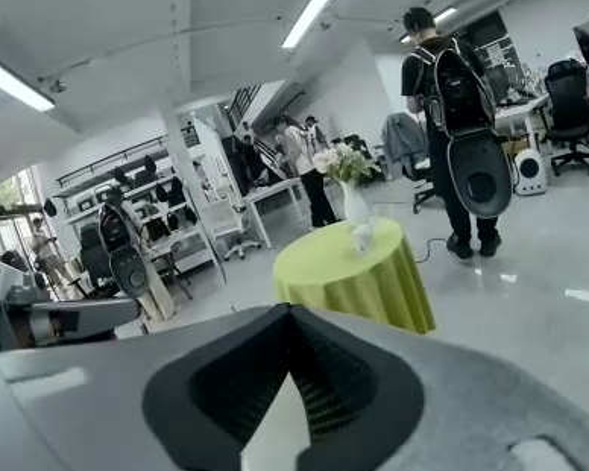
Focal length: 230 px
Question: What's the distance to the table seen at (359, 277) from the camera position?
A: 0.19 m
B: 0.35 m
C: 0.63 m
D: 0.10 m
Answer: C

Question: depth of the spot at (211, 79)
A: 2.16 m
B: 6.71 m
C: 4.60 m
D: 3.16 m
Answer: D

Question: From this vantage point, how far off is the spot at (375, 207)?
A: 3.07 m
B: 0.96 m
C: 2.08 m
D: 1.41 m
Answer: A

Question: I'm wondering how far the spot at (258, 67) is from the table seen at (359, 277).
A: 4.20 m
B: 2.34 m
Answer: A

